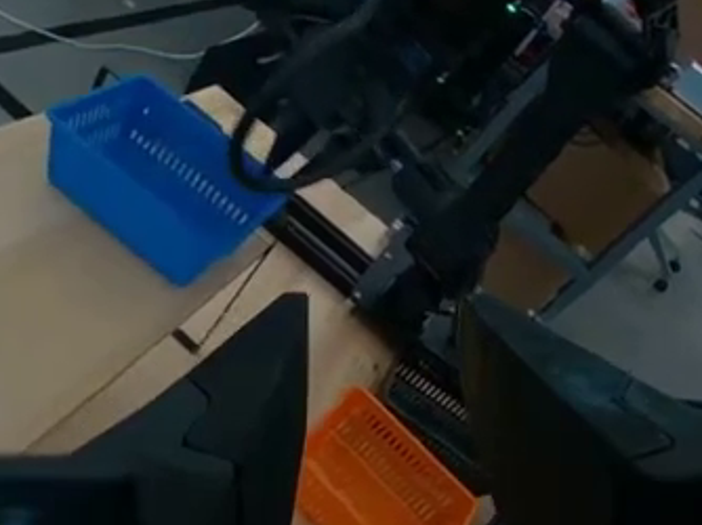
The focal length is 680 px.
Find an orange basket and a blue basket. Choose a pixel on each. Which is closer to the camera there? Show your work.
Orange basket: at (381, 498), depth ≈ 62.5 cm
Blue basket: at (139, 150), depth ≈ 54.2 cm
Depths: 54.2 < 62.5
Closer to the camera: blue basket
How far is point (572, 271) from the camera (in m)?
2.448
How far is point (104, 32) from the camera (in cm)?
267.5
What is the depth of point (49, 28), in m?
2.496
